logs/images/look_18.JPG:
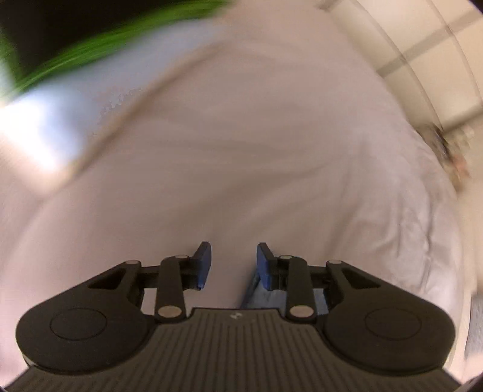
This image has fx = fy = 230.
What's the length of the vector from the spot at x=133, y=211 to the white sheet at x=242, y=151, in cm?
12.6 cm

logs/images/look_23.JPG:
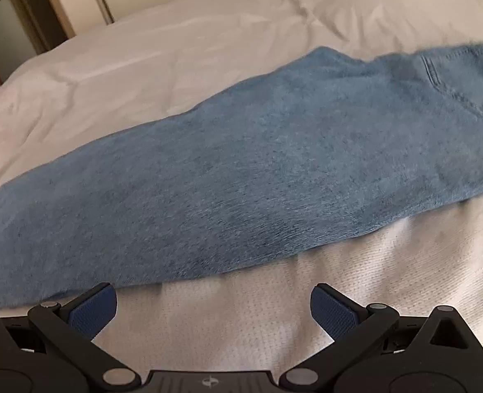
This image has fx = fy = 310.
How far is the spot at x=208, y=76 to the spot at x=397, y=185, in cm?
35.9 cm

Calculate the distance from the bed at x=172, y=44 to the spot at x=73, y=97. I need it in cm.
24.9 cm

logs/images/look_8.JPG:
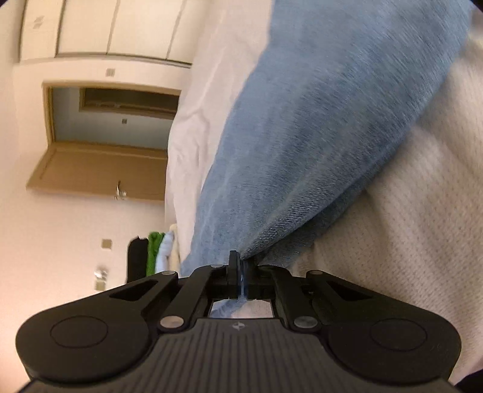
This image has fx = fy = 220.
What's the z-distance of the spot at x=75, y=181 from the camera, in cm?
181.0 cm

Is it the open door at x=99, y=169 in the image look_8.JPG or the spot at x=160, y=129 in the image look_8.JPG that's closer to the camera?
the open door at x=99, y=169 in the image look_8.JPG

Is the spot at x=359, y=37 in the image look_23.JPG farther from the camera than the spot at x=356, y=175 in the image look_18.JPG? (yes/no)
yes

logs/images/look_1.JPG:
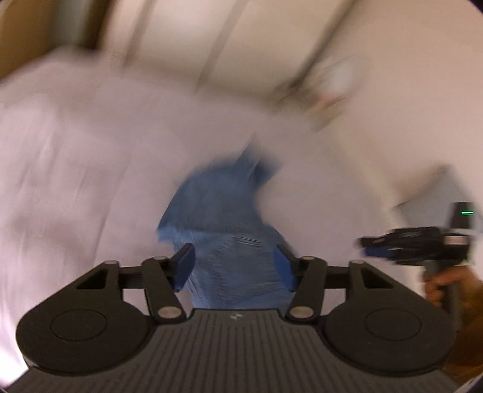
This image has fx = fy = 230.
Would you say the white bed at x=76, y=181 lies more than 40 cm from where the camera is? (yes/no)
yes

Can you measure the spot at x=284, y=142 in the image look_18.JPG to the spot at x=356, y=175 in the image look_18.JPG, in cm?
20.2 cm

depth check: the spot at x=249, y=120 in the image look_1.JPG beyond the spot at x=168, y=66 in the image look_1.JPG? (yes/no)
no

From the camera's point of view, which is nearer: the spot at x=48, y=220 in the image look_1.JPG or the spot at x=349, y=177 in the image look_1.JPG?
the spot at x=48, y=220 in the image look_1.JPG

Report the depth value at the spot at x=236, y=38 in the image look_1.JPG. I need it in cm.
182.1 cm

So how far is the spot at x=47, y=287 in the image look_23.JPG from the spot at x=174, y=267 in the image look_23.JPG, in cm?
10.7 cm

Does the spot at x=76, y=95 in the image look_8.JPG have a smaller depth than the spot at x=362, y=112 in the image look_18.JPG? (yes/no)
no

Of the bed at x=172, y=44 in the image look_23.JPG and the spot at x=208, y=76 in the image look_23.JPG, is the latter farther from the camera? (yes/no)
no

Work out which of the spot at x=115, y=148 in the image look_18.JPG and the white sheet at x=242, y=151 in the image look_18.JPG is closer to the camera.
the spot at x=115, y=148 in the image look_18.JPG

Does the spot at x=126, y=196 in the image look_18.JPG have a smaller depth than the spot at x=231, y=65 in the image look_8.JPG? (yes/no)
yes

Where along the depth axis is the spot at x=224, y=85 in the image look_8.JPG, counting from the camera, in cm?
41.4 cm

